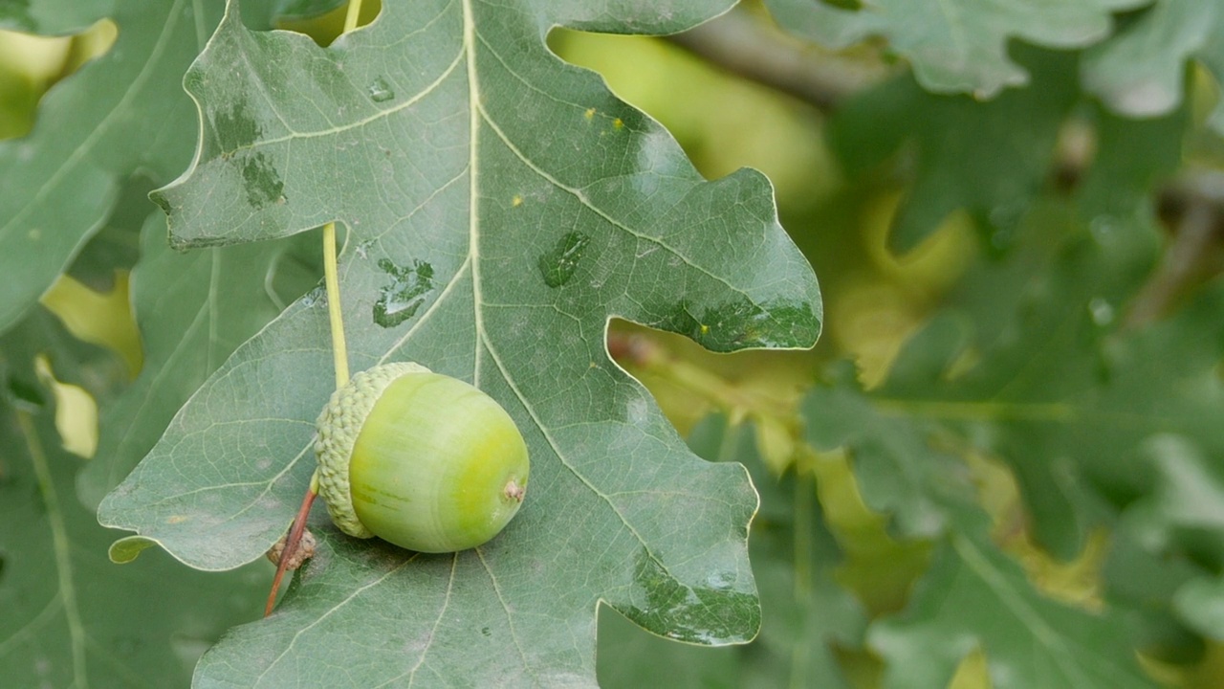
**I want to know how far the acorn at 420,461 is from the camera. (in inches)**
About 7.7 in.

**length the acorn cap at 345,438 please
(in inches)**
About 0.7 in.

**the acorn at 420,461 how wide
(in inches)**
About 0.8 in.

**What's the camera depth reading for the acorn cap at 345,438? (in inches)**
About 7.8 in.

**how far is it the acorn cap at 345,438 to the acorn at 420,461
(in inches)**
About 0.4 in.

